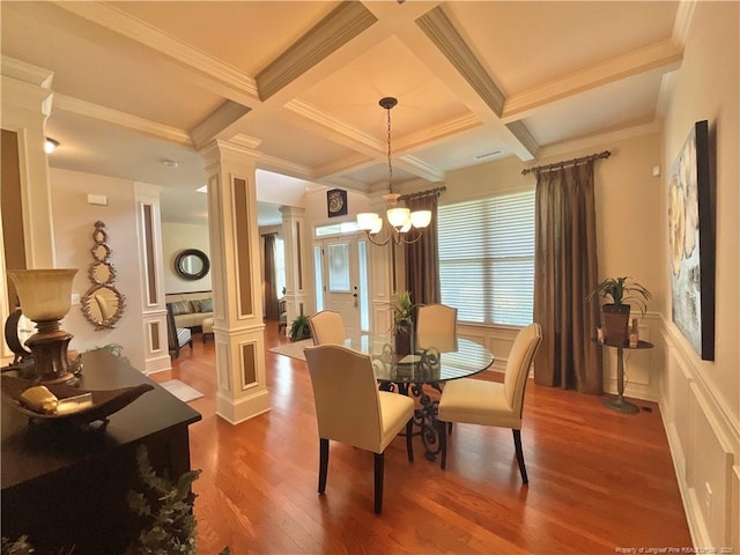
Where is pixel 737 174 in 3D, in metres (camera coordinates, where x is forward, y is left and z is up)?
(1.11, -1.24, 0.35)

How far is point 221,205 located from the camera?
293 centimetres

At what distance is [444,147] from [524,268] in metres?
1.71

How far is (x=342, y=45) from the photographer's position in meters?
1.64

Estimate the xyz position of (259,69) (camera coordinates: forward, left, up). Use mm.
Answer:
(2027, 682, 1282)

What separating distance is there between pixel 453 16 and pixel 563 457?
9.30ft

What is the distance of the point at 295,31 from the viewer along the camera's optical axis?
5.66ft

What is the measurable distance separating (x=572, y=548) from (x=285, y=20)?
295 centimetres

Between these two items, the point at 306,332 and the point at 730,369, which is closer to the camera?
the point at 730,369

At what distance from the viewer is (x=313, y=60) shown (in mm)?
1753

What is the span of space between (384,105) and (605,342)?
2.82 metres

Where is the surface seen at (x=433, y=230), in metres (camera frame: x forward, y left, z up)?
(4.48, -0.86, 0.64)

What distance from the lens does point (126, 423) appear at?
40.1 inches

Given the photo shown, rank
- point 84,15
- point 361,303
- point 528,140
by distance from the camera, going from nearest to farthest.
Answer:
point 84,15
point 528,140
point 361,303

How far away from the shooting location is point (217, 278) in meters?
3.06

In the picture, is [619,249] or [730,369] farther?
[619,249]

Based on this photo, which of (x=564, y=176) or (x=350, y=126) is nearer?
(x=350, y=126)

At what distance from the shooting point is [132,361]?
14.4 ft

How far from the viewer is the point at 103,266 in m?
4.12

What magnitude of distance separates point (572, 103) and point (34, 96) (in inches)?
143

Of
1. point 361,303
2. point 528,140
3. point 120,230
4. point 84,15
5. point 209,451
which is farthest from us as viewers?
point 361,303

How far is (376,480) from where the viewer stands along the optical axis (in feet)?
6.10

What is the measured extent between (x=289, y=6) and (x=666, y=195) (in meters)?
2.90
